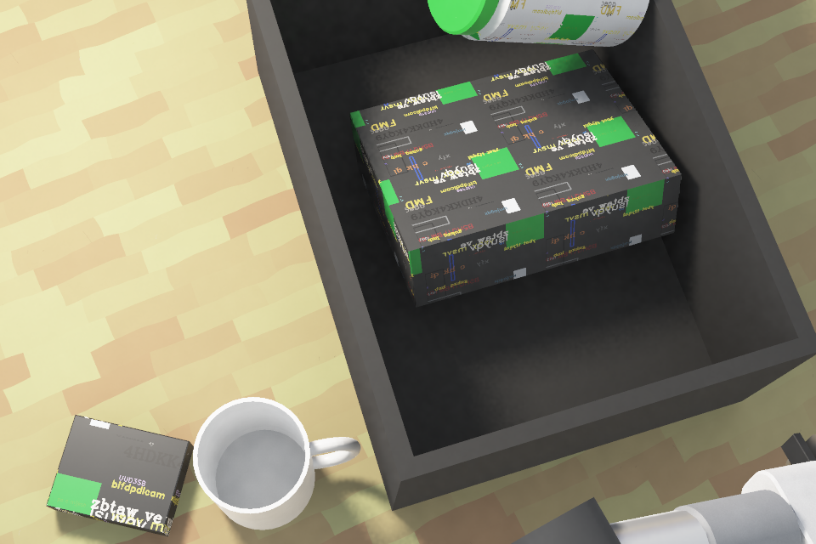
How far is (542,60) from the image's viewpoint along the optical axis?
1022 millimetres

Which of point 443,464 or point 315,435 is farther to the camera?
point 315,435

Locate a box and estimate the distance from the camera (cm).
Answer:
[512,175], 86.8 cm

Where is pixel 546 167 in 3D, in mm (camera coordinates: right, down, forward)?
(106, -79, 871)

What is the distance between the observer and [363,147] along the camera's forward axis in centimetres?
90.8

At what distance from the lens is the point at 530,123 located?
907 millimetres

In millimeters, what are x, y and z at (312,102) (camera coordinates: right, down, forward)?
(-83, -148, 999)

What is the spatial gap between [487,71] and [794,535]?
0.524m

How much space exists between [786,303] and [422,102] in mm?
332

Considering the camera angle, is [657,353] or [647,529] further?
[657,353]

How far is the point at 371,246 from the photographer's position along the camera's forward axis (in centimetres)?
96.0

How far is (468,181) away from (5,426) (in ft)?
1.351

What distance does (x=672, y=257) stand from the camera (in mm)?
962

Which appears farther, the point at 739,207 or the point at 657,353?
the point at 657,353

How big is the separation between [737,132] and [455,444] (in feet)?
1.454

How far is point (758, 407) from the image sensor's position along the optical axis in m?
0.935

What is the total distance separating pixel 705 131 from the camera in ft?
2.725

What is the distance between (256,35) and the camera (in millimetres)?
897
